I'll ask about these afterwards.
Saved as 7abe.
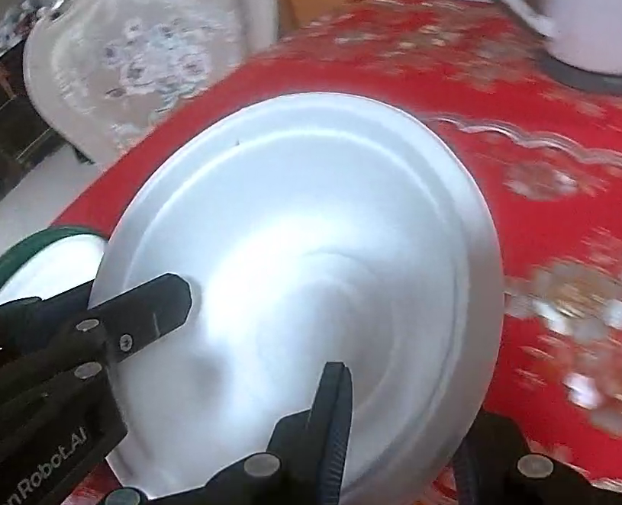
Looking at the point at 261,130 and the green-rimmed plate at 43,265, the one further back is the green-rimmed plate at 43,265.
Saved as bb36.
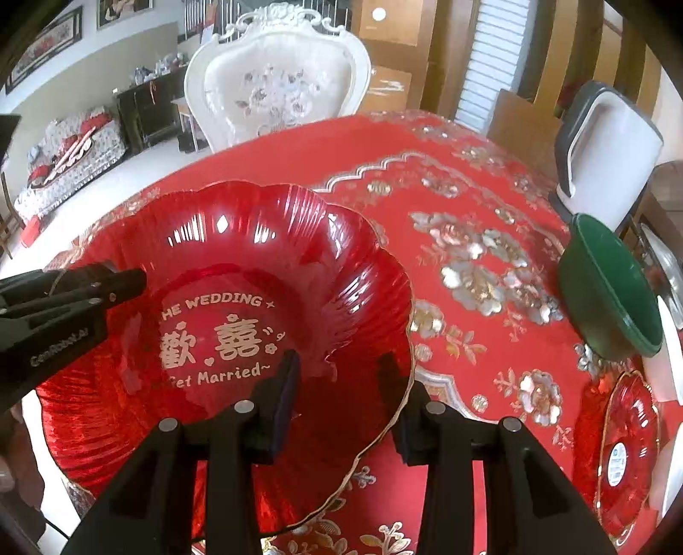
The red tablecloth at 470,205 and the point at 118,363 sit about 34.6 cm from each other.
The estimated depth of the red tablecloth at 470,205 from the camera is 25.9 cm.
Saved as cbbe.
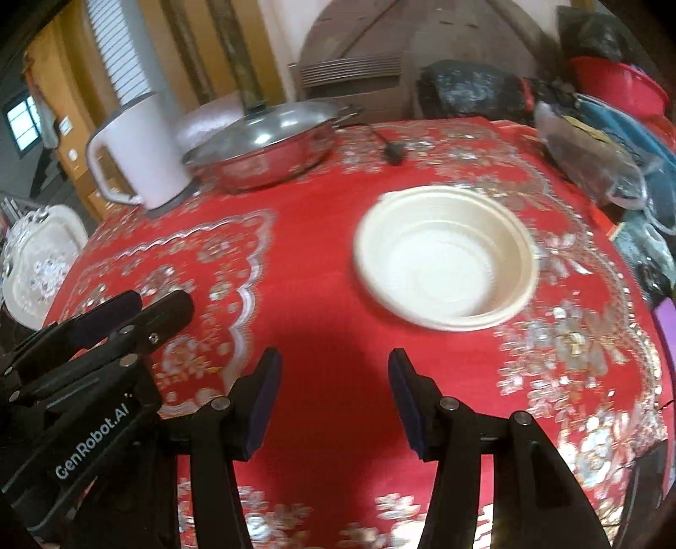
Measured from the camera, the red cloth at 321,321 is 21.7 cm away.
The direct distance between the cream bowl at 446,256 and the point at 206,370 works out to 24.4 cm.
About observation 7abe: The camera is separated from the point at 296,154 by 15.3 cm.
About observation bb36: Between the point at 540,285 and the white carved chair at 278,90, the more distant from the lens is the white carved chair at 278,90.
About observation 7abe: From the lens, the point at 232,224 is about 16.8 cm away.
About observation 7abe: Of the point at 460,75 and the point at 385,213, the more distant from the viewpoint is the point at 460,75.
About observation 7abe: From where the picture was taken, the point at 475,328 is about 9.6 cm away.
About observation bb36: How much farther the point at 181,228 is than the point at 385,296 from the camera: 3.4 cm.
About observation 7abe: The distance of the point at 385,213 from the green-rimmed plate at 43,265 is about 26.9 cm.
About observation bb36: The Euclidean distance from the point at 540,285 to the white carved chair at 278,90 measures 69.4 cm.
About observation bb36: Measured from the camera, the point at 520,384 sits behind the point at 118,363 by 2.8 cm.
